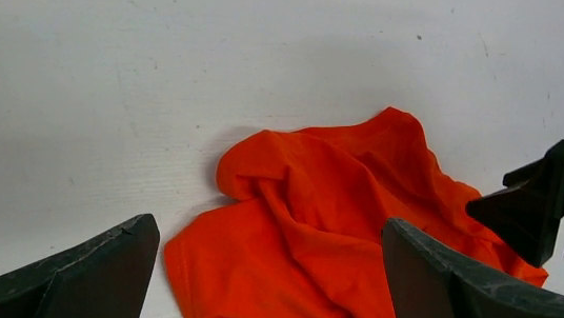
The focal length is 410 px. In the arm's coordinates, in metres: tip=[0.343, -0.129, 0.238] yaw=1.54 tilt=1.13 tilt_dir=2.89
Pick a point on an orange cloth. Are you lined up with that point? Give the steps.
Orange cloth: pixel (277, 278)
Spot straight below the gripper: (169, 245)
Offset right in the image: about 0.087 m
Offset up in the image: about -0.025 m
Image right, in the arm's axes = (cos(yaw), sin(yaw)) = (cos(1.54), sin(1.54)) = (0.031, 1.000)
Image up, in the arm's axes = (-sin(yaw), cos(yaw)) = (-1.000, 0.031)
Move = offset right * image right + offset up * image up = 0.087 * (0.031, 1.000) + (-0.025) * (-1.000, 0.031) = (0.028, 0.086) m
Goal = tip + move = (0.343, -0.129) + (0.028, 0.086) = (0.371, -0.043) m
Distance to move = sqrt(0.028^2 + 0.086^2) = 0.090 m
Lined up (within 0.02 m)? 0.090 >= 0.02, so no
